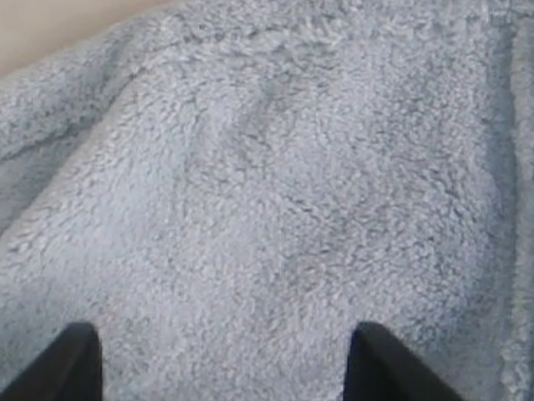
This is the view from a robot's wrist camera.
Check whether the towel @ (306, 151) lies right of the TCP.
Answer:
yes
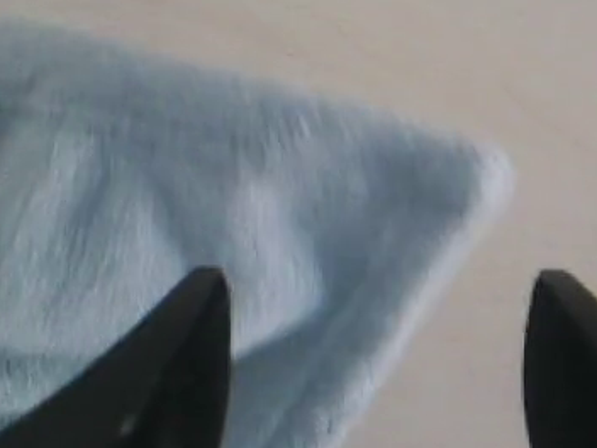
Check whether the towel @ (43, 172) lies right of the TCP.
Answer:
no
